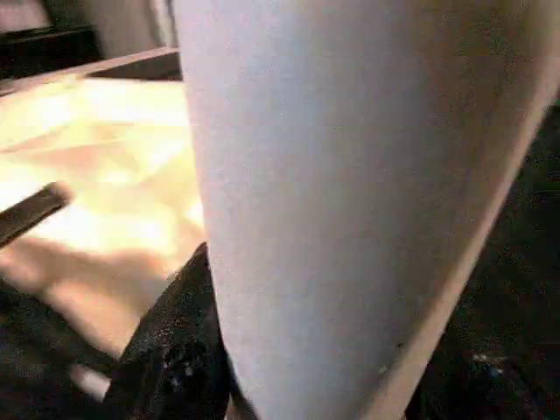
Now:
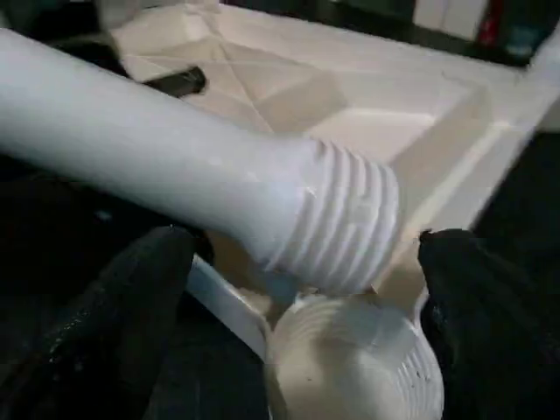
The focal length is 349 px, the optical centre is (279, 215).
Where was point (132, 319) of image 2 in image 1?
on the gripper
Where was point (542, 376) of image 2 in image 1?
on the gripper
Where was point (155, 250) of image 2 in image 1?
on the gripper
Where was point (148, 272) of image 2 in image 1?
on the gripper
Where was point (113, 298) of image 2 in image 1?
on the gripper
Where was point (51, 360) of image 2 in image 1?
on the gripper
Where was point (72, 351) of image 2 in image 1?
on the gripper
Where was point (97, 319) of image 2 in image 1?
on the gripper
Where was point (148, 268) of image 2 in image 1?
on the gripper
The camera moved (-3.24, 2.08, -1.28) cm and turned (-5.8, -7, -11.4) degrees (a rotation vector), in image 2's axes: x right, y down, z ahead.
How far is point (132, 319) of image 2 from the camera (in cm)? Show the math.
In image 1: it moves with the camera, so can't triangulate
Estimated depth ≈ 7.0 cm
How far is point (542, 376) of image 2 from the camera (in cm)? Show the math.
In image 1: it moves with the camera, so can't triangulate
Estimated depth ≈ 5.5 cm
